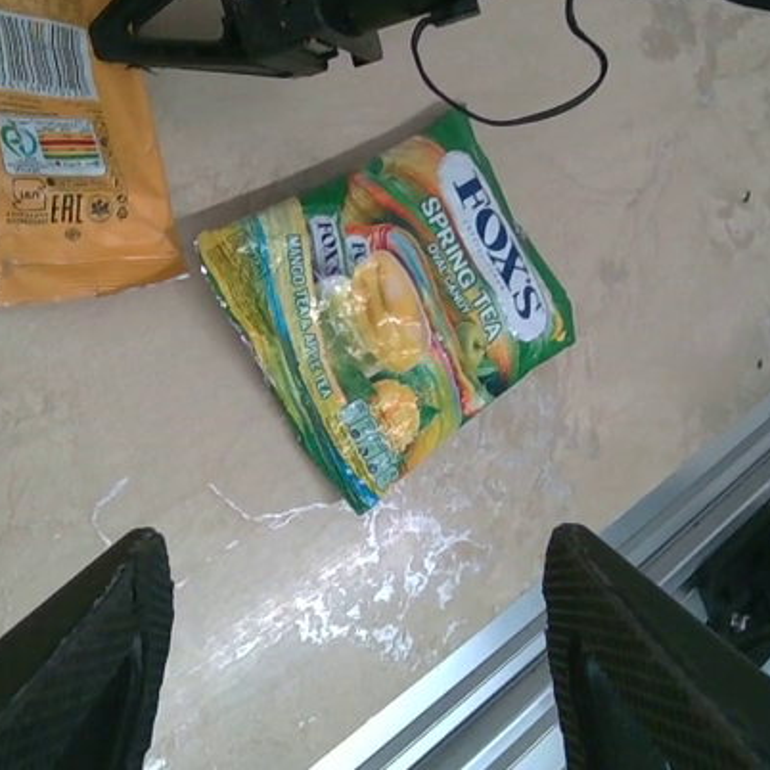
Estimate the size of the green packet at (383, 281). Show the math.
True size ~ 12.1 cm
Edges: (329, 184), (462, 421)
Size in the image = sqrt((462 - 329)**2 + (421 - 184)**2) = 272 px
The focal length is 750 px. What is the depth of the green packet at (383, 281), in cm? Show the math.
Distance from the camera = focal length * true size / size in the image = 750 * 12.1 / 272 = 33.4 cm
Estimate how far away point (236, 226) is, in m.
0.30
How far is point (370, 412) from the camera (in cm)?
31.4
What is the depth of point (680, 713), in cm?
6.1
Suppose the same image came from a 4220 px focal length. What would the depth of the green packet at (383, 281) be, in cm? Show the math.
Distance from the camera = focal length * true size / size in the image = 4220 * 12.1 / 272 = 187.7 cm
